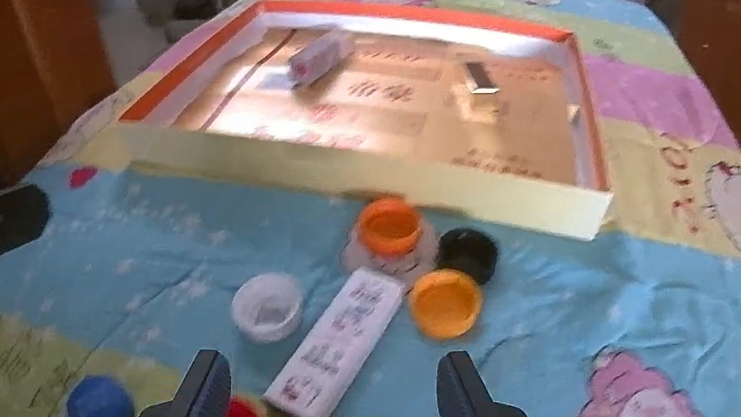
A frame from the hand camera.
- Relative to the long white carton located at (337, 350), which way is the black lid located at (468, 252) in the photo: right or left? Answer in JSON.
- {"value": "right"}
- Given that the orange lid located at (388, 227) won't move, must the blue lid located at (98, 407) go left or right to reach it? Answer in JSON.
- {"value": "right"}
- Toward the blue lid located at (98, 407), how far does the white lid located at (268, 308) need to go in each camera direction: left/right, up/down, forward/back? Answer in centimetres. Round it. Use signs: + is right and up and forward. Answer in JSON.
- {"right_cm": -7, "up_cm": -4, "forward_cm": -4}
